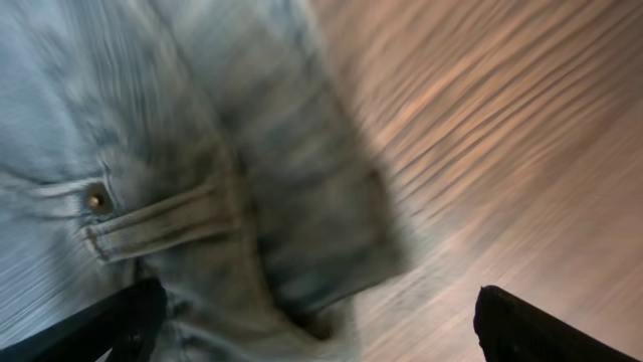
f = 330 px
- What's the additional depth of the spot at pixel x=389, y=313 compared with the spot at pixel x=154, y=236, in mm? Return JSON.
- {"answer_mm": 34}
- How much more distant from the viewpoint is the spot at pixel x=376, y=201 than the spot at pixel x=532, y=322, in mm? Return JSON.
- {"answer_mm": 83}
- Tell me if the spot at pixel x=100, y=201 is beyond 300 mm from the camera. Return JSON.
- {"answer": false}
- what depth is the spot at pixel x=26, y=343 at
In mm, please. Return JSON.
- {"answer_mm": 58}
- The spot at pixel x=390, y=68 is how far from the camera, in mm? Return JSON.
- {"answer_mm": 138}
